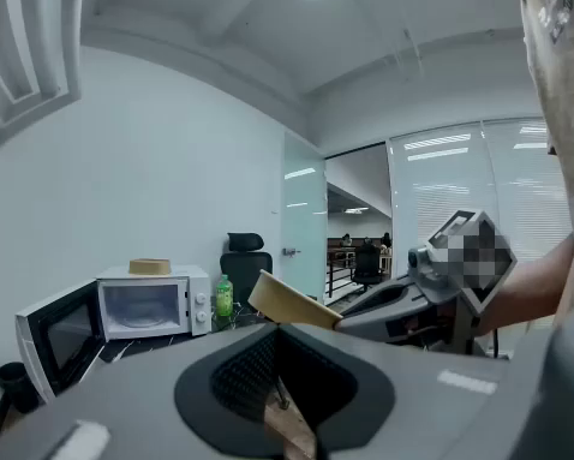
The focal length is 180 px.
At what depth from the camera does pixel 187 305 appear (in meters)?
0.605

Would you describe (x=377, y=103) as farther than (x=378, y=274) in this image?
No

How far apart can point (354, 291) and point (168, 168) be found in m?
3.482

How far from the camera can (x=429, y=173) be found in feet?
5.364

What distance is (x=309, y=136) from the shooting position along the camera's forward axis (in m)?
2.574

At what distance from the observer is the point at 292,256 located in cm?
191.9

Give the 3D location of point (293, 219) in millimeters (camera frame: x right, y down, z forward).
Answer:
(73, -120, 1987)

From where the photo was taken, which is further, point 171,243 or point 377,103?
point 377,103

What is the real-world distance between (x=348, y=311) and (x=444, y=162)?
7.344 feet

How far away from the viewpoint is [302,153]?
7.053 ft

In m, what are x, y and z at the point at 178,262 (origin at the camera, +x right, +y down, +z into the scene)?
(-0.773, 0.227, 1.156)

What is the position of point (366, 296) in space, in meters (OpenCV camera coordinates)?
(0.100, 0.082, 0.208)

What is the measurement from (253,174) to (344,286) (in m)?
2.775

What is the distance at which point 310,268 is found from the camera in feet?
6.997

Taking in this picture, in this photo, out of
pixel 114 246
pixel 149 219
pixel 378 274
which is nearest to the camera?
pixel 114 246

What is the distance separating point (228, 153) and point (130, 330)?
1451 mm

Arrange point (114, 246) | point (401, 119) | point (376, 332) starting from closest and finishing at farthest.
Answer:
point (376, 332), point (114, 246), point (401, 119)

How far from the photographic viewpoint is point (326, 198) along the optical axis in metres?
2.434

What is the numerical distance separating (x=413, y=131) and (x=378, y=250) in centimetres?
214.5

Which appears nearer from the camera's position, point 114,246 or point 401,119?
point 114,246

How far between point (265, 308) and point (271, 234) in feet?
5.236

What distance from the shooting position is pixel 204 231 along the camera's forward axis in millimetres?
1316

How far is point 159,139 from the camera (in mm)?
1069
